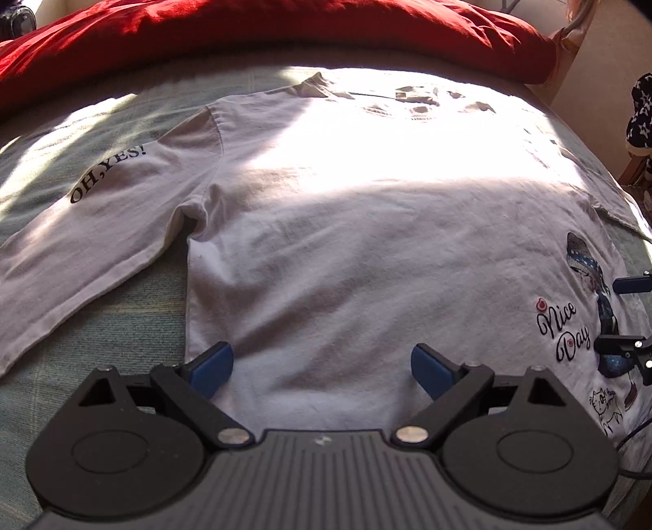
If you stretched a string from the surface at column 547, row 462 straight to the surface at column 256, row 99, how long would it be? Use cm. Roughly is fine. ~36cm
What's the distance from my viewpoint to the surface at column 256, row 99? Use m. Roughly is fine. ~0.29m
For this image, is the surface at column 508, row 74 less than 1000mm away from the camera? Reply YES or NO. YES
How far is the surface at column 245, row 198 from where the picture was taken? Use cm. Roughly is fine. ~20cm
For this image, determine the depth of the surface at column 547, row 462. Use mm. ~41mm
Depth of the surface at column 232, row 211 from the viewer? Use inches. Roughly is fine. ~8in
